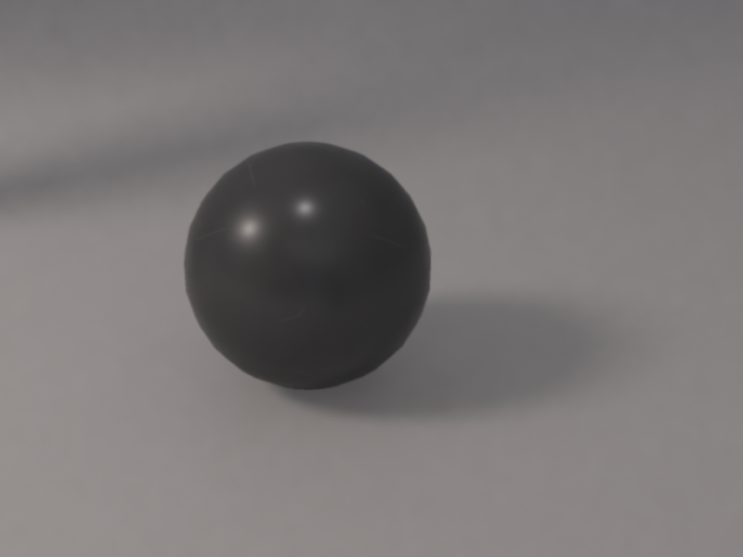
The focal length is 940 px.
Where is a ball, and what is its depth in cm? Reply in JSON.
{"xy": [307, 265], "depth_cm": 22.3}
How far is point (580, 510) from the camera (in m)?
0.217
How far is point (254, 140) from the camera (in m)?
0.481
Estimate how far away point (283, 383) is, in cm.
24.5
